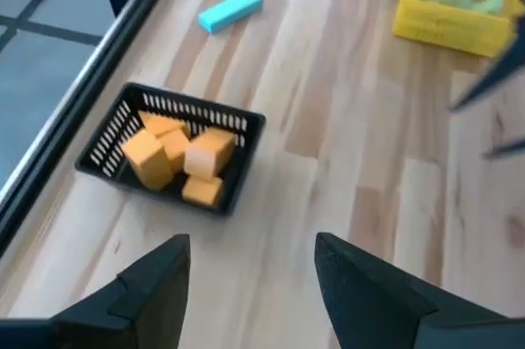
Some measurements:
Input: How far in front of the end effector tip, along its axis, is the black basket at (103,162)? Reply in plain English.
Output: The approach-axis offset between the TCP and the black basket is 0.241 m.
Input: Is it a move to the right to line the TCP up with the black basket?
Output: no
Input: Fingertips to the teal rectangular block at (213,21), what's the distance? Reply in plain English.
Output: The teal rectangular block at (213,21) is located 0.428 m from the end effector's fingertips.
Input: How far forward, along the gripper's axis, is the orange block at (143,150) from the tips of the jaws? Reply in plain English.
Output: The fingertips would come level with the orange block at (143,150) after a forward move of 0.208 m.
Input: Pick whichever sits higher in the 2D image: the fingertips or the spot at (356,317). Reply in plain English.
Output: In the 2D image, the fingertips appear higher than the spot at (356,317).
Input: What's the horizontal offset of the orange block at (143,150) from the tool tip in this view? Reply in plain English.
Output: The side offset from the fingertips to the orange block at (143,150) works out to 0.086 m to the left.
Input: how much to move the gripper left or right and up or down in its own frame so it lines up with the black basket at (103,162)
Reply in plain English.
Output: In the gripper's own frame, pointing the fingers straight at the black basket at (103,162) calls for a shift of 0.137 m to the left and 0.036 m down.
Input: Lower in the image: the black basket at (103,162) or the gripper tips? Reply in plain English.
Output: The gripper tips are lower in the image.
